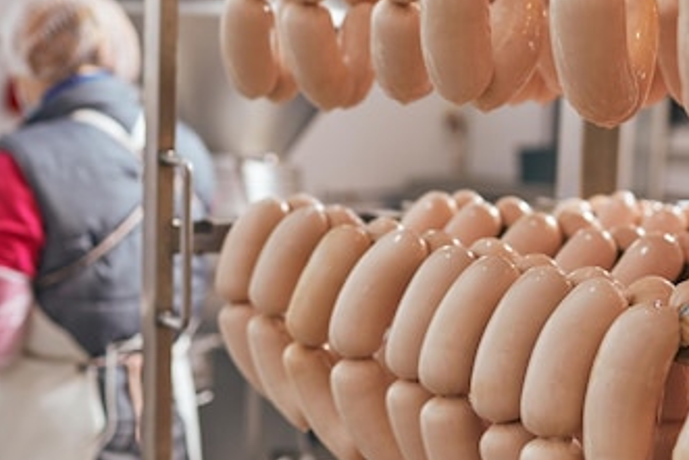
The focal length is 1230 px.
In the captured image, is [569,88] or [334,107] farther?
[334,107]

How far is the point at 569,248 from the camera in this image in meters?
0.99

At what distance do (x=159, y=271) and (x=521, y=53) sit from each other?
0.45 meters

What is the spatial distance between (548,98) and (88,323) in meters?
0.96

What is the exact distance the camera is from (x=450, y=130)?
15.4 ft

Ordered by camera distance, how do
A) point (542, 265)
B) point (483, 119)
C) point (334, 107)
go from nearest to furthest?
point (542, 265) < point (334, 107) < point (483, 119)

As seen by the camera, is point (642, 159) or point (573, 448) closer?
point (573, 448)

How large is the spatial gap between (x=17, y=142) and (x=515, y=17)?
1127 mm

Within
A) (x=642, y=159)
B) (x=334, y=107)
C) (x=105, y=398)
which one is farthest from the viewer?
(x=642, y=159)

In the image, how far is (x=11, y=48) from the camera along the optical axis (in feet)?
6.32

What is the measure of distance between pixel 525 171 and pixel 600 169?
2.84m

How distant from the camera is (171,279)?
3.72ft

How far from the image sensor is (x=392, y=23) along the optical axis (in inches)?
33.0

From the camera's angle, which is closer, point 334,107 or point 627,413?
point 627,413

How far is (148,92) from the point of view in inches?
44.6

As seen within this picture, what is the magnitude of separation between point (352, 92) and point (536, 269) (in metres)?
0.28

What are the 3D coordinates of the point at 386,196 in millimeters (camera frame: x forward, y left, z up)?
(4307, -146, 116)

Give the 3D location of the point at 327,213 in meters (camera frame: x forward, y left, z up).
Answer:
(1.01, 0.01, 0.01)

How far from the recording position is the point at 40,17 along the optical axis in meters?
1.90

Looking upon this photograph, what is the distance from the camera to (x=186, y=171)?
1056 mm

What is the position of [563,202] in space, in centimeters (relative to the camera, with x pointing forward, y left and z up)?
(128, -23, 3)

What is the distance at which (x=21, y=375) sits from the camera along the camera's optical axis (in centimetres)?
185

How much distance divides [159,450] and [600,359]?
1.94ft
